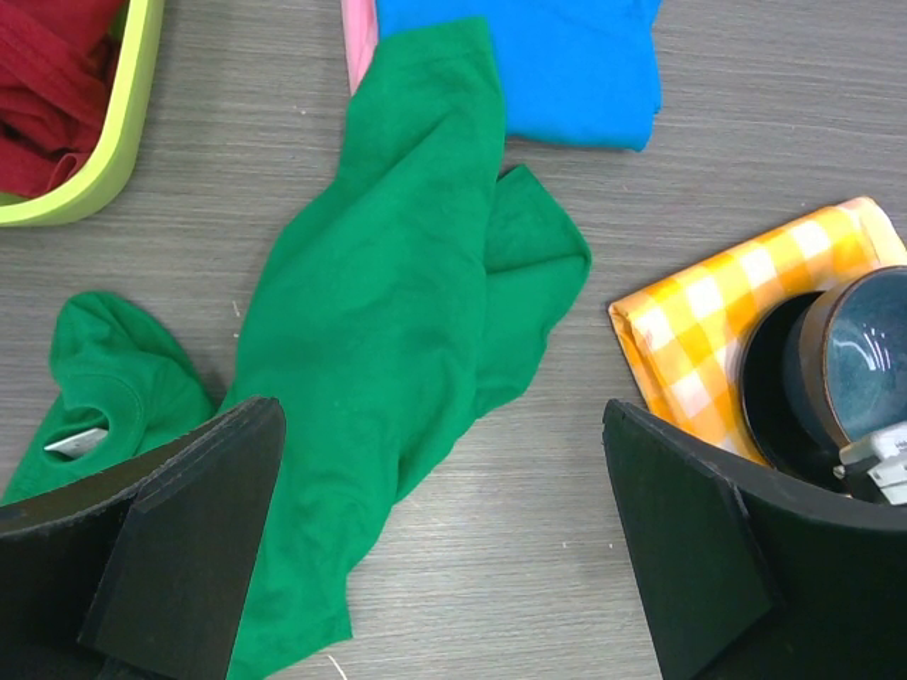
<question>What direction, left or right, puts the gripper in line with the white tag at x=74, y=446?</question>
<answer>Left.</answer>
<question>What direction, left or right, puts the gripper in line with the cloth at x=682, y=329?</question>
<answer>Right.</answer>
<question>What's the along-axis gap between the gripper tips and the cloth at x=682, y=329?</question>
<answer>Close to 17.4 centimetres.</answer>
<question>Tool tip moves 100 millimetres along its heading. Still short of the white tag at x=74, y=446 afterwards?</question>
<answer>no</answer>
